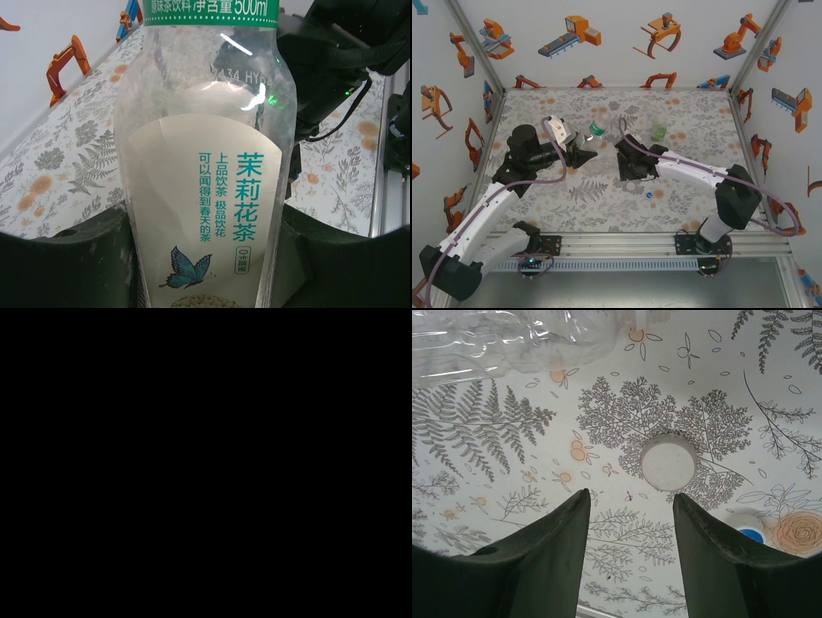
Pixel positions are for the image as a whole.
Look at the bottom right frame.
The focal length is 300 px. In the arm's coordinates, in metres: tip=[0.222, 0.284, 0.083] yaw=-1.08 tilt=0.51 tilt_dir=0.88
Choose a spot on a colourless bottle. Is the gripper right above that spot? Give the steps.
Colourless bottle: pixel (505, 325)
Where the gripper would land: (650, 452)
Error right in the picture: about -0.101 m
Error up in the picture: about 0.081 m
Picture right, in the arm's axes = (cos(yaw), sin(yaw)) = (cos(-1.08), sin(-1.08)) = (0.471, -0.882)
Picture up, in the arm's axes = (-sin(yaw), cos(yaw)) = (0.882, 0.471)
Move = error right * picture right + error up * picture up = -0.101 * (0.471, -0.882) + 0.081 * (0.882, 0.471) = (0.024, 0.127) m
Goal = tip + move = (0.222, 0.284) + (0.024, 0.127) = (0.246, 0.411) m
Distance to move = sqrt(0.024^2 + 0.127^2) = 0.129 m
Lined up (within 0.02 m)? 0.129 >= 0.02, so no
